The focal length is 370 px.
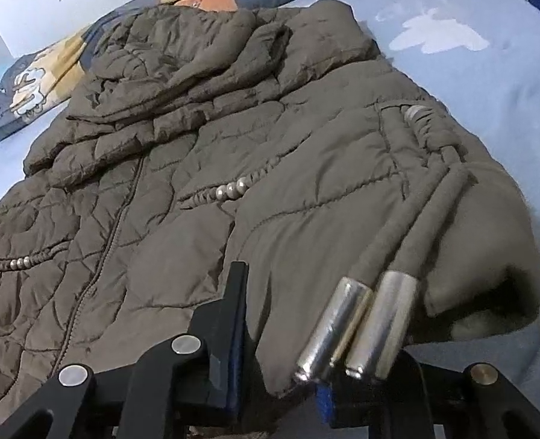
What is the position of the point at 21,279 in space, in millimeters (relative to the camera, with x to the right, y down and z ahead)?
(-247, 67, 307)

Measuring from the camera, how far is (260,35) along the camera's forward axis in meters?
0.379

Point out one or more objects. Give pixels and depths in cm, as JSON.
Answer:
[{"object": "jacket", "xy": [158, 219], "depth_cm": 28.7}]

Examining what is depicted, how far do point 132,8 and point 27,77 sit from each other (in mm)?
408

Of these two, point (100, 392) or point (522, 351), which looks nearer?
point (100, 392)

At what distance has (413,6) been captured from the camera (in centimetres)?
45.9

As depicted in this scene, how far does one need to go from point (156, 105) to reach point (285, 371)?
36.5 centimetres

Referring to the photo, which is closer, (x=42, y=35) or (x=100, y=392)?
(x=100, y=392)

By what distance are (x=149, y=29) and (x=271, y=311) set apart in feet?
1.611

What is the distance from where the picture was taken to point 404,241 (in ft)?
0.249

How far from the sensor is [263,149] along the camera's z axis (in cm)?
29.2

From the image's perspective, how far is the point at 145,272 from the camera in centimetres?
24.6

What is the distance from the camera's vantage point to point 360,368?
6.3 cm

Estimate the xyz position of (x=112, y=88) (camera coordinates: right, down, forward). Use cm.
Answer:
(-20.0, -16.1, 41.5)

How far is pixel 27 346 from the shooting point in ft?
0.808

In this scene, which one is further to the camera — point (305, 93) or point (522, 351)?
point (305, 93)

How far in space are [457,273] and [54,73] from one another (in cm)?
102.9

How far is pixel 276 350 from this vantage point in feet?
0.267
